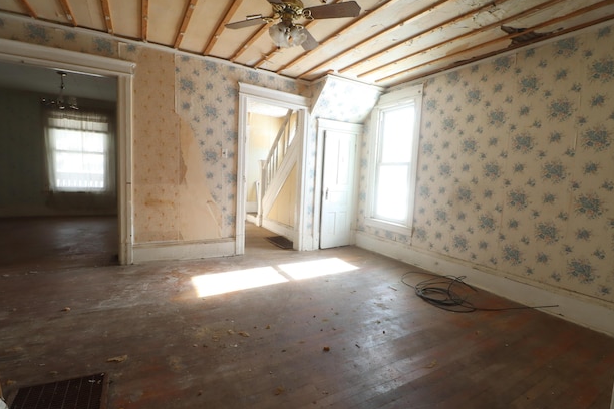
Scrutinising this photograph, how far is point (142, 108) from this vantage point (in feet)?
13.0

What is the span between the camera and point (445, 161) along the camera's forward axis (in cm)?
421

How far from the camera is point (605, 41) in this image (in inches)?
113

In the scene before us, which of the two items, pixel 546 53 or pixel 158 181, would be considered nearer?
pixel 546 53

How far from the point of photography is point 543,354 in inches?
94.8

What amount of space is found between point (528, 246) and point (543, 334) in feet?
3.32

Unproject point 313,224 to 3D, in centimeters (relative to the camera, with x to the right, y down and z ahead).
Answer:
(11, 35, 537)

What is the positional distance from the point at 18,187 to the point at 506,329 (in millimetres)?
10292

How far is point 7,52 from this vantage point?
10.8ft

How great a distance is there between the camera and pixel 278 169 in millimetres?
6449

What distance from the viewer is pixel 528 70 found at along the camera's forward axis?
3390 millimetres

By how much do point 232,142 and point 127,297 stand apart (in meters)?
2.52

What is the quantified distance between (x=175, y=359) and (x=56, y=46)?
3829 mm

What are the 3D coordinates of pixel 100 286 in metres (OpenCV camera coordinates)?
(-2.31, 0.92, 3.30)

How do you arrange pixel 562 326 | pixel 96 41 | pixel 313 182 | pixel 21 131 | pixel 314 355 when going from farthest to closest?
1. pixel 21 131
2. pixel 313 182
3. pixel 96 41
4. pixel 562 326
5. pixel 314 355

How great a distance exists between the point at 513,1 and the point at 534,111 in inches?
48.8

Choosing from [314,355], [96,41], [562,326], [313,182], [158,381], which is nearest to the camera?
[158,381]

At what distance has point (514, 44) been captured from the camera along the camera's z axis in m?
3.39

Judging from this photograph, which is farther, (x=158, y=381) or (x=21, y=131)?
(x=21, y=131)

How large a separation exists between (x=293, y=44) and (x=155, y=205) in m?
2.88

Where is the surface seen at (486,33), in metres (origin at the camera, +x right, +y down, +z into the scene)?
(1.86, -1.78, 3.17)

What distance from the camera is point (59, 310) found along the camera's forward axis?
2714 mm

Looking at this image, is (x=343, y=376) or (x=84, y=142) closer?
(x=343, y=376)
